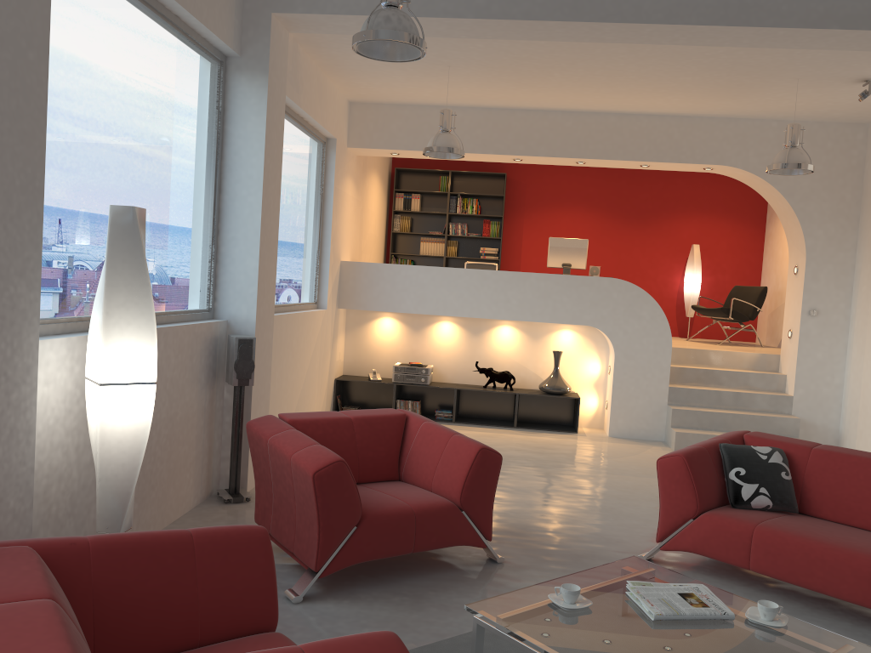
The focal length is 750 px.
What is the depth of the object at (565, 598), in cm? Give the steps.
Opposite edges: (550, 600), (591, 600)
Actual size ≈ 16.2 cm
Size in the image = 591 - 550 = 41 px
Distance = focal length * actual size / size in the image = 750 * 16.2 / 41 = 296.3 cm
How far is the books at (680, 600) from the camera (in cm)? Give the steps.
Opposite edges: (627, 581), (734, 617)
Actual size ≈ 46.3 cm
Size in the image = sqrt((734 - 627)^2 + (617 - 581)^2) = 113 px
Distance = focal length * actual size / size in the image = 750 * 46.3 / 113 = 307.3 cm
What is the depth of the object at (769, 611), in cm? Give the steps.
Opposite edges: (746, 610), (788, 620)
Actual size ≈ 17.0 cm
Size in the image = sqrt((788 - 746)^2 + (620 - 610)^2) = 43 px
Distance = focal length * actual size / size in the image = 750 * 17.0 / 43 = 296.5 cm
